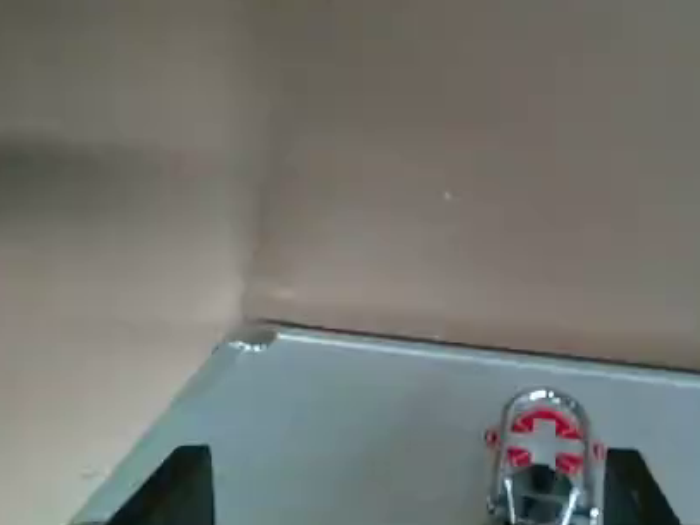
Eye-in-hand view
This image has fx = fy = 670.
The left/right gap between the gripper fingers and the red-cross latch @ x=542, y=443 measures 3.6 centimetres right.
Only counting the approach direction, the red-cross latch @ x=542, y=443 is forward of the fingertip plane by 4.7 centimetres.
